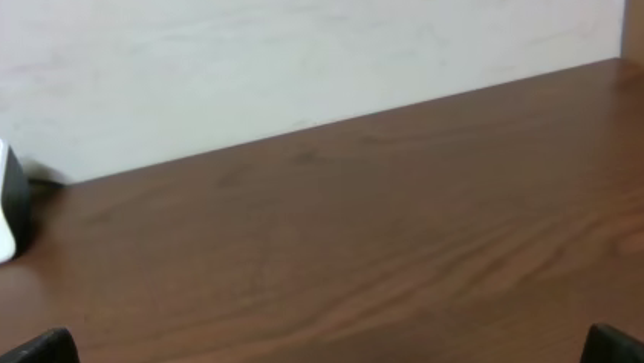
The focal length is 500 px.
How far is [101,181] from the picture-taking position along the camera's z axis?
1.929 feet

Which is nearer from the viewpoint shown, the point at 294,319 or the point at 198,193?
the point at 294,319

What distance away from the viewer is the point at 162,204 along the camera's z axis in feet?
1.686

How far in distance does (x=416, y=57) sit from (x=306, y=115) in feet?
0.502

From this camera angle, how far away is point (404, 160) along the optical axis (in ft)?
1.683

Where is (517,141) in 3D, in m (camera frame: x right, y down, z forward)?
(0.201, -0.041, 0.507)

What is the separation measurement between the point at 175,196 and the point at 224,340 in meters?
0.230

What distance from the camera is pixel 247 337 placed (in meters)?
0.331

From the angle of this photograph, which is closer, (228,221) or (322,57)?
(228,221)

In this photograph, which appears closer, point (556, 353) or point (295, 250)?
point (556, 353)

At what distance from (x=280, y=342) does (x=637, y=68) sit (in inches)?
22.82

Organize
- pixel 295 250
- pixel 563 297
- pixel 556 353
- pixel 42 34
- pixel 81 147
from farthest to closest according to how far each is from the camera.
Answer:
pixel 81 147 → pixel 42 34 → pixel 295 250 → pixel 563 297 → pixel 556 353

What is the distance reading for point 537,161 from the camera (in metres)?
0.468

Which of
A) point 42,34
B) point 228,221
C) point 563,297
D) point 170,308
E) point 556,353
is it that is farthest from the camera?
point 42,34

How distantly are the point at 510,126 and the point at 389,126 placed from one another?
5.33 inches

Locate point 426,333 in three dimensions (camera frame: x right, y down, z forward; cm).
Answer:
(6.5, 9.5, 30.8)

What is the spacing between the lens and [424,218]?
1.369 ft

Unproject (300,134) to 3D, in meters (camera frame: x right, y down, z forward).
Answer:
(-0.026, -0.058, 0.611)

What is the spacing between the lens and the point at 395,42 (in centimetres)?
60.0

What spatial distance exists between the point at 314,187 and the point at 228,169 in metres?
0.121

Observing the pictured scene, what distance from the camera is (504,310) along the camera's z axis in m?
0.314

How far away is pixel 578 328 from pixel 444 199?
0.167 m

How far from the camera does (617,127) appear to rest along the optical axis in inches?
19.65
